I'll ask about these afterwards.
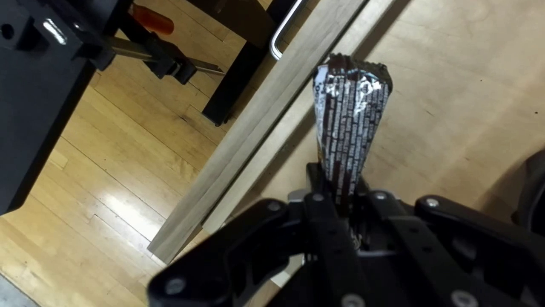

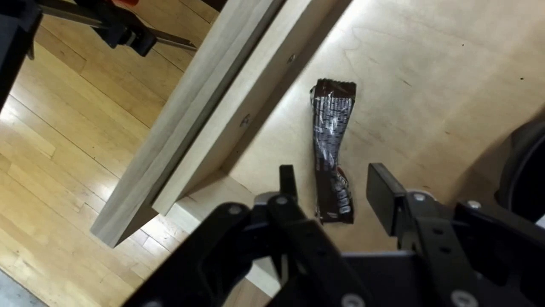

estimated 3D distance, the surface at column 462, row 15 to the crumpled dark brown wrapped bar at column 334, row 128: 0.128 m
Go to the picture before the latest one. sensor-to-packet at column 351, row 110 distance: 0.126 m
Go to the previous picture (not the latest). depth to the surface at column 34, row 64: 0.244 m
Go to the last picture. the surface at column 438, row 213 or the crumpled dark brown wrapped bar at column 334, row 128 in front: The surface at column 438, row 213
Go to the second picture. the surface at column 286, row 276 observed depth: 0.103 m
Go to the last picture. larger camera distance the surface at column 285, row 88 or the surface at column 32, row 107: The surface at column 32, row 107
